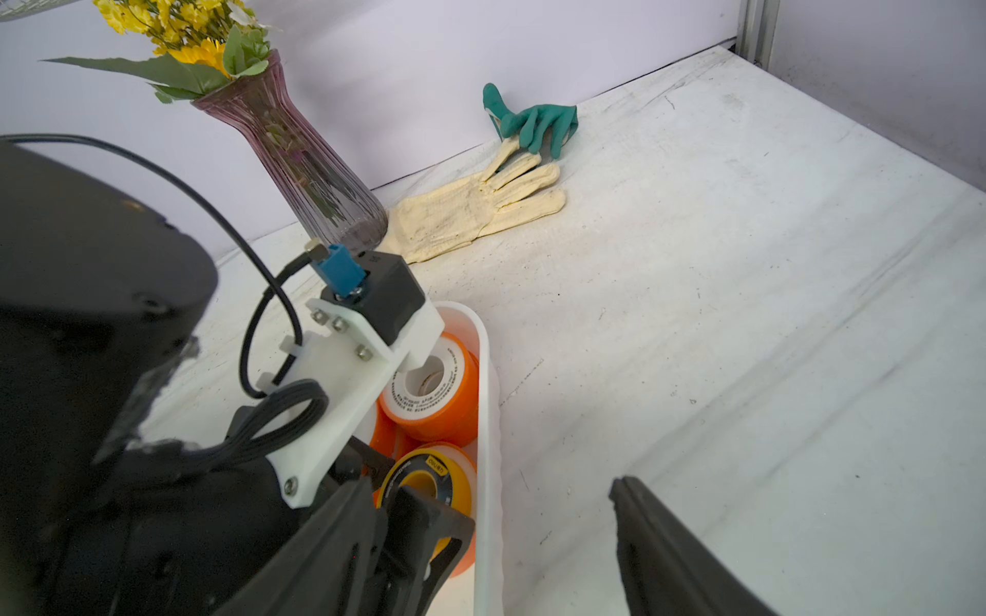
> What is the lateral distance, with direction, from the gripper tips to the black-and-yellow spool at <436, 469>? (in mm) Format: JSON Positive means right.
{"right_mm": -32}
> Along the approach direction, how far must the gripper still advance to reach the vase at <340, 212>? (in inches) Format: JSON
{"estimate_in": 14.7}
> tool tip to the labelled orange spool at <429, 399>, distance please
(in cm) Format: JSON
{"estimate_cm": 14.6}
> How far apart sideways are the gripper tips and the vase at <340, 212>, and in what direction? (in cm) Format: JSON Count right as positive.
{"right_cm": -18.9}
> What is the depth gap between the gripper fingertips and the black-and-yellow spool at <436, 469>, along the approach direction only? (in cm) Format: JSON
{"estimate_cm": 8.5}
